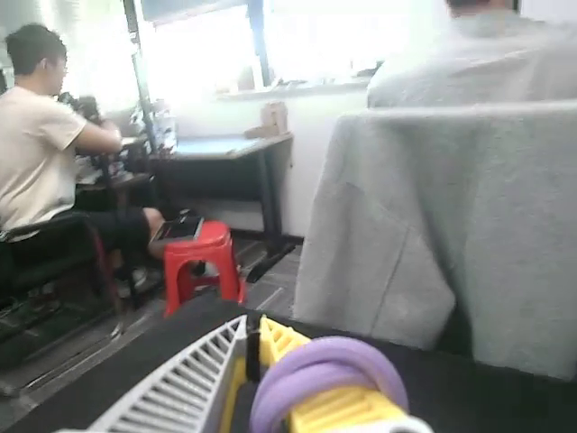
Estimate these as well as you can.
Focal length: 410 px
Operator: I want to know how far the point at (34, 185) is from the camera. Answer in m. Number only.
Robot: 1.5
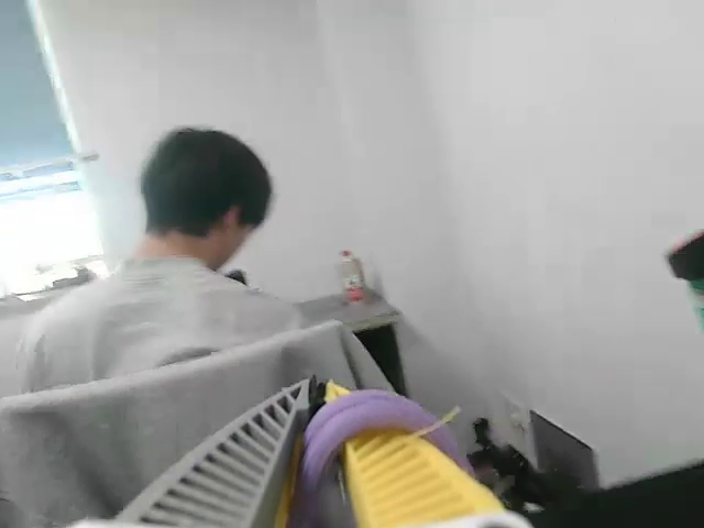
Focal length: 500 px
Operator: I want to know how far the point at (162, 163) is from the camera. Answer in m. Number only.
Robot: 0.8
